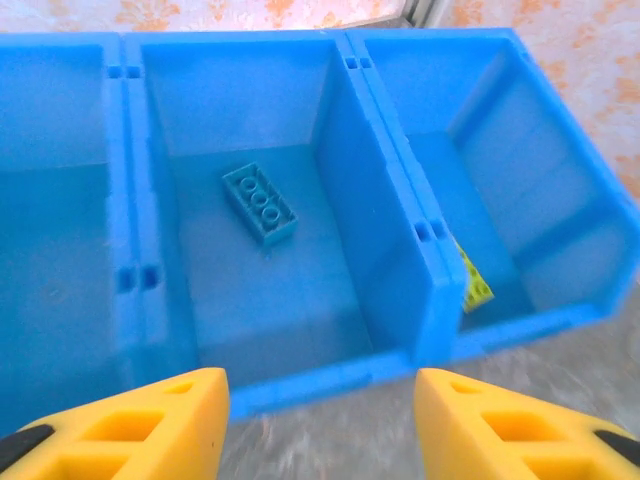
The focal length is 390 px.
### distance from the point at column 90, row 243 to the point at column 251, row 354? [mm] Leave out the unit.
148

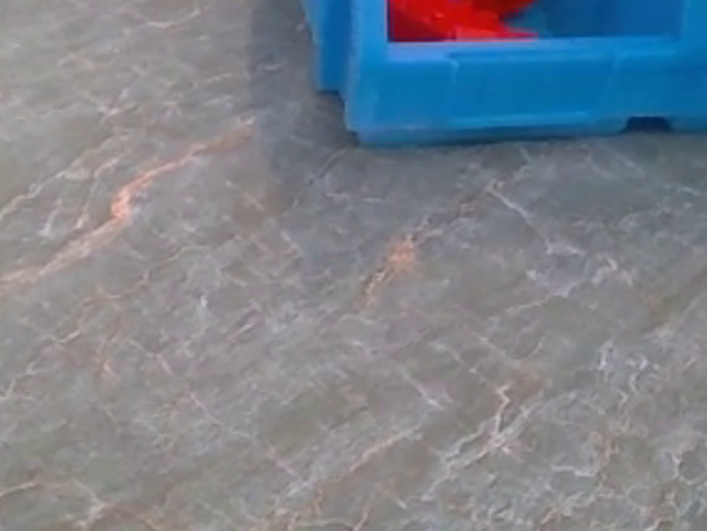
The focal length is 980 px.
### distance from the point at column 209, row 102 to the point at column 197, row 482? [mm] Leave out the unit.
207

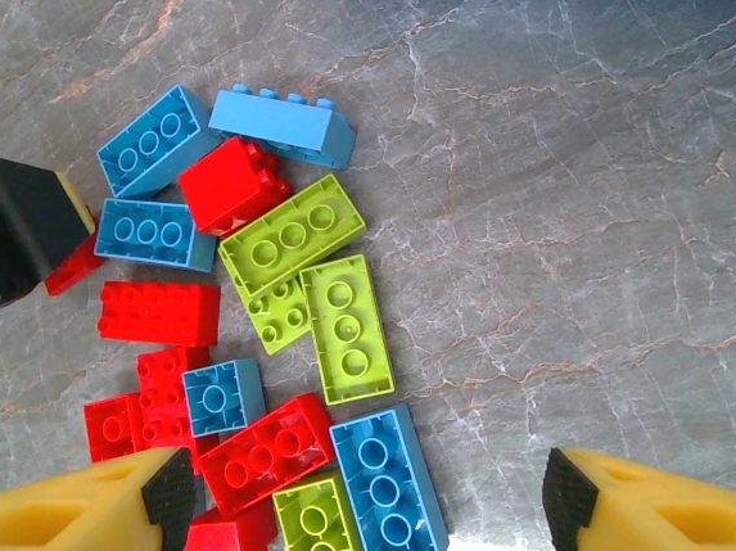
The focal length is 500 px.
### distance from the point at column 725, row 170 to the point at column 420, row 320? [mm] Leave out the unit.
137

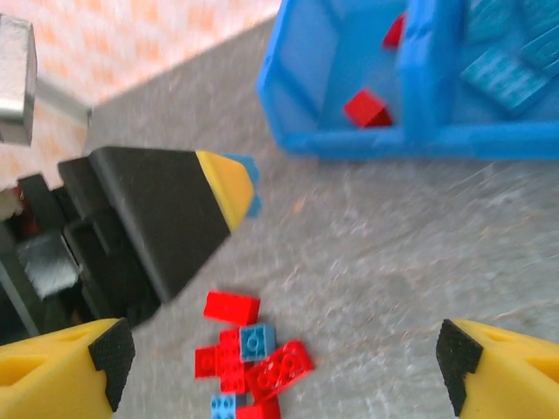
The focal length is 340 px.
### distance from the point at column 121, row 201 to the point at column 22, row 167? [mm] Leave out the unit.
783

